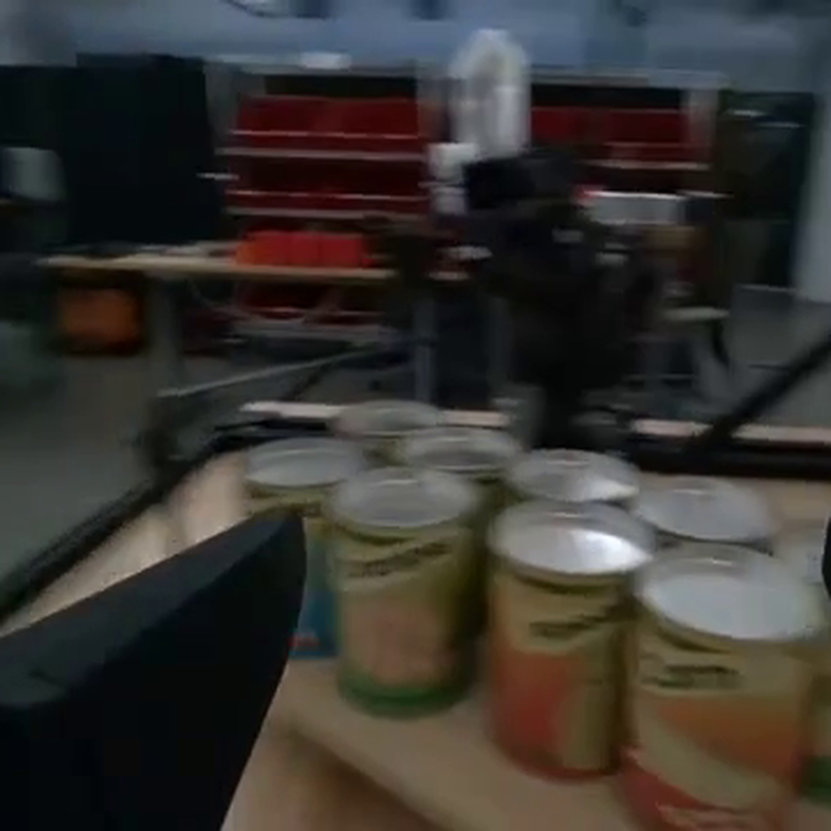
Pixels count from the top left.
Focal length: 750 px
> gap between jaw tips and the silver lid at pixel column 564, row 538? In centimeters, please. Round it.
20 cm
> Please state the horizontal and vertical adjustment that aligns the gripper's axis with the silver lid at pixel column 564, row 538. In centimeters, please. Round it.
right by 1 cm and down by 9 cm
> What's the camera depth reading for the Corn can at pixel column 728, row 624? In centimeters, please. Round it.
25 cm
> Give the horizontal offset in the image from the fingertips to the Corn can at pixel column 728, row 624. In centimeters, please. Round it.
right by 6 cm
